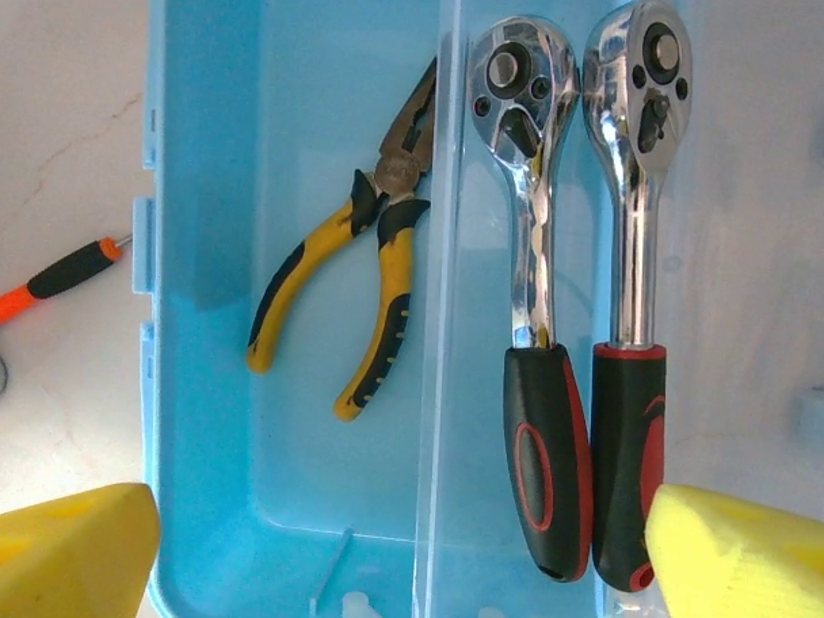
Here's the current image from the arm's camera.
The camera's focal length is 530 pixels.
The gripper should point straight at the red-and-black-handled ratchet wrench at (637, 83). How far must it move in each in-plane direction?
(1) right 5.5 cm, then down 6.6 cm
(2) left 5.5 cm, then up 6.6 cm
(3) left 5.5 cm, then down 6.6 cm
(4) right 5.5 cm, then up 6.6 cm
-> 4
If I wanted my jaws lined up with the pliers at (385, 193), how far would I slide sideways? [centimeters]
-> left 0.7 cm
How much further along its pointing direction must the tool tip go to reach the level of the red-and-black-handled ratchet wrench at (637, 83)?
(1) 6.8 cm
(2) 13.3 cm
(3) 3.5 cm
-> 1
my fingertips and the yellow-and-black handle at (400, 218), less than 30 cm apart?
(1) No
(2) Yes
-> 2
